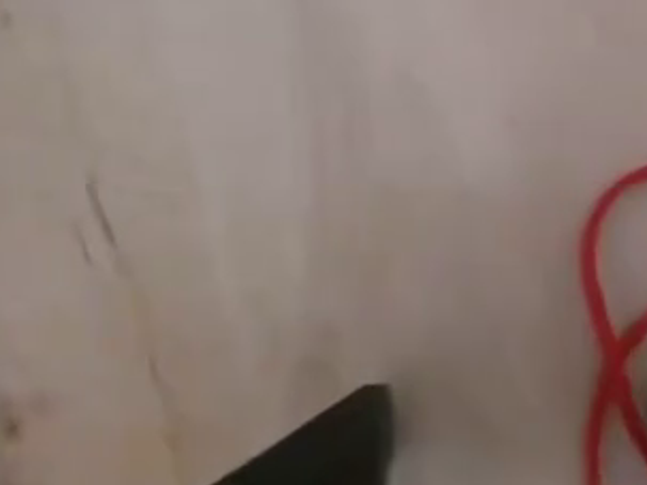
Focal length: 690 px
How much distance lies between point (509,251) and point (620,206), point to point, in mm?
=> roughly 18 mm
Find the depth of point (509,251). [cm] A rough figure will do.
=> About 10 cm.
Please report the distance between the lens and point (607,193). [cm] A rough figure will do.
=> About 10 cm from the camera.
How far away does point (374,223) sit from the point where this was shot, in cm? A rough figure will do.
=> Roughly 11 cm from the viewpoint.
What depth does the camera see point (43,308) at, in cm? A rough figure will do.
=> Roughly 11 cm.
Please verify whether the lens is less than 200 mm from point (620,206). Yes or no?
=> Yes
